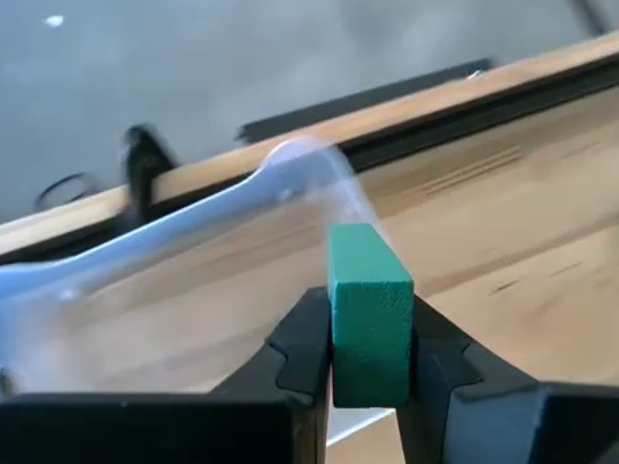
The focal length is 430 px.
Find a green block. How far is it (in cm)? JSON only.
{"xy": [366, 324], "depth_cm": 8.1}
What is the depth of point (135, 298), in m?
0.278
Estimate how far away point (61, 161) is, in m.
1.229
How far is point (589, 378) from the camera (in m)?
0.278
